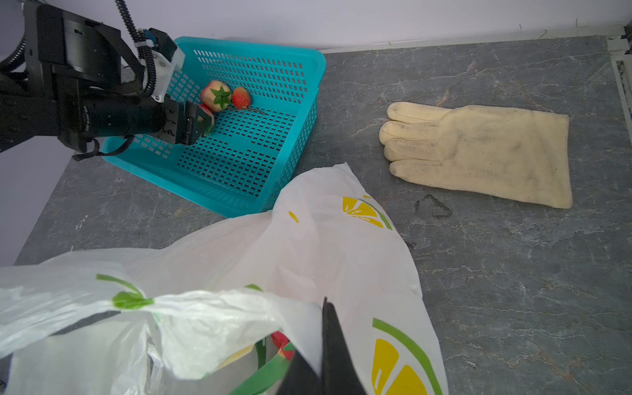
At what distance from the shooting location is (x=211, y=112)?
48.5cm

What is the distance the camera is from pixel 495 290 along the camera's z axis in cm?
27.5

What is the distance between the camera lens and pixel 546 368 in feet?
0.80

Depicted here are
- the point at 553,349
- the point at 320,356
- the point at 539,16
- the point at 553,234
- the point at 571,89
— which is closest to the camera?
the point at 320,356

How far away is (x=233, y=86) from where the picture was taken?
46.7 cm

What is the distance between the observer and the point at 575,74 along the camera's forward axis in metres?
0.34

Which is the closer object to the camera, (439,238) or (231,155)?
(439,238)

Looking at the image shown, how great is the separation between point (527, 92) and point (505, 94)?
2.8cm

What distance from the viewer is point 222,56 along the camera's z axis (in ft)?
1.36

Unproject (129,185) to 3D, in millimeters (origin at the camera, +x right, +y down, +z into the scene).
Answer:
(-425, -10, 495)

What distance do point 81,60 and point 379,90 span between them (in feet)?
1.32

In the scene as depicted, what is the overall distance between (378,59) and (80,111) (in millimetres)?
450

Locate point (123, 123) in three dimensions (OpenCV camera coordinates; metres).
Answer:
(-0.245, -0.077, 0.276)

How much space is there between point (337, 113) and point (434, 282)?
302mm

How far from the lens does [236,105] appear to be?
0.46 meters

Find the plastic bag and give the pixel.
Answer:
(308, 239)

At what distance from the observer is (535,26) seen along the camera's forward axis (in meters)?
0.38

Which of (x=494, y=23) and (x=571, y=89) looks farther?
(x=494, y=23)
